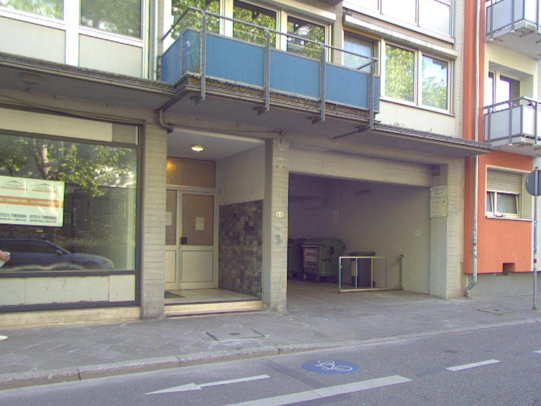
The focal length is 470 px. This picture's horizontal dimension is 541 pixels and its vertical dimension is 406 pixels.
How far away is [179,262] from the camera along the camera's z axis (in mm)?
10991

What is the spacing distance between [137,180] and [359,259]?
318 inches

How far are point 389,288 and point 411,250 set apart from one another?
4.22 ft

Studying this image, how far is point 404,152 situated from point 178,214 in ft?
18.5

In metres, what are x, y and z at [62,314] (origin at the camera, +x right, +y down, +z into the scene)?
(-3.39, 1.74, 7.49)

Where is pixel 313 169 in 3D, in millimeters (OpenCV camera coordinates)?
(980, -713, 10730)

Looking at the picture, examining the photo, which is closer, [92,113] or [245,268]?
[92,113]

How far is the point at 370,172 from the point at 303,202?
595 cm

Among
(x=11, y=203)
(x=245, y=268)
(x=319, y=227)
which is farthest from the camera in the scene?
(x=319, y=227)

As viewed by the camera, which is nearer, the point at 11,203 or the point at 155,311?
the point at 11,203

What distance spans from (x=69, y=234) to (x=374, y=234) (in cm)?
1060

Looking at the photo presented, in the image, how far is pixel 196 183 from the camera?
11.3m

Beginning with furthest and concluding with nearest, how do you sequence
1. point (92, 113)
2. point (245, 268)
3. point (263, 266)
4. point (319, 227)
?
point (319, 227), point (245, 268), point (263, 266), point (92, 113)

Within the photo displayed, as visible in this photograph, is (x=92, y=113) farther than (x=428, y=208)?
No

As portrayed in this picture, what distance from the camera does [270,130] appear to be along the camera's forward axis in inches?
377

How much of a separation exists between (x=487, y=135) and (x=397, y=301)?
16.3 ft

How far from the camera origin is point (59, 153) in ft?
30.3

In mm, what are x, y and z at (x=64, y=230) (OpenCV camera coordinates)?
(-7667, 986, 17385)

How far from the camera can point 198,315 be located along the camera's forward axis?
8.33 m

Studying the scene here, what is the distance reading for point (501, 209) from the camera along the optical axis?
1363 cm

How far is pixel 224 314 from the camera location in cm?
850

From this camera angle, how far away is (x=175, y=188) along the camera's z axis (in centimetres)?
1107

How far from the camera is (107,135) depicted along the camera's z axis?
8042 millimetres
